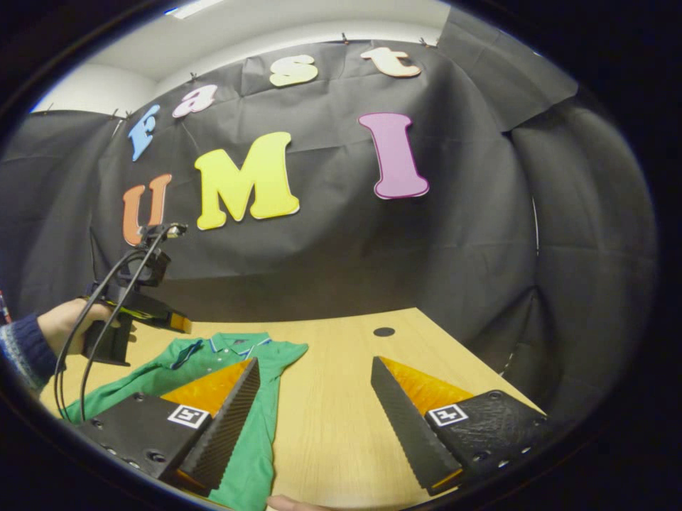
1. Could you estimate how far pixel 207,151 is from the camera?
It's 62.6 cm away.
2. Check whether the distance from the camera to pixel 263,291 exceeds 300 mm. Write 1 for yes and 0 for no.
1
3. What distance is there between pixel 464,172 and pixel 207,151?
It comes to 85.3 cm.
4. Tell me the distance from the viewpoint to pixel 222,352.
Maybe 43.8 cm.
